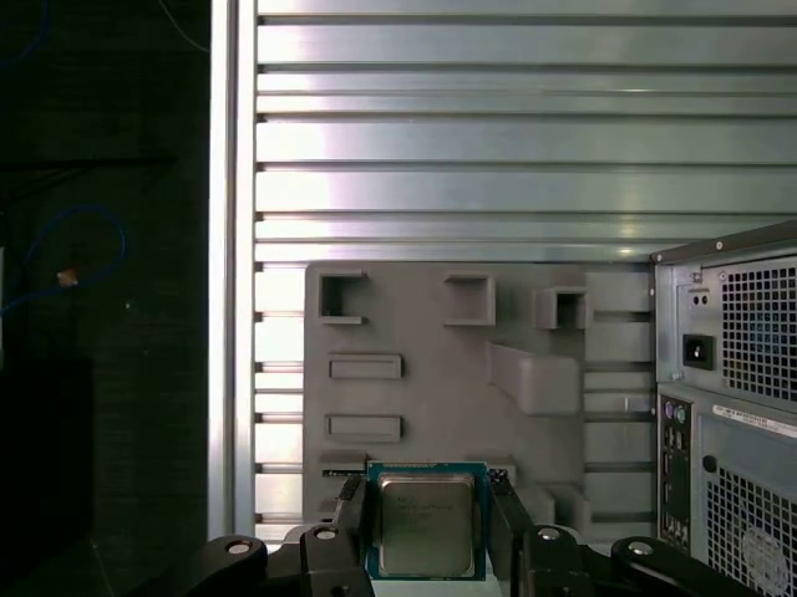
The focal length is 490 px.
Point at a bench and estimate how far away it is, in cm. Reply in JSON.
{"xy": [498, 148], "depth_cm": 39.2}
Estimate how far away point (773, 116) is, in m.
0.394
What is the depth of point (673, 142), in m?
0.393
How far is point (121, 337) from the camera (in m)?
1.230
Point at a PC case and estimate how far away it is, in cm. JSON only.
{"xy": [736, 399], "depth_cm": 30.2}
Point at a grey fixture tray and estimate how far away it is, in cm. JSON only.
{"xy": [498, 373], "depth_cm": 34.7}
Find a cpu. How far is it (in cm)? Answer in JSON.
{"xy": [425, 525], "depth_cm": 14.8}
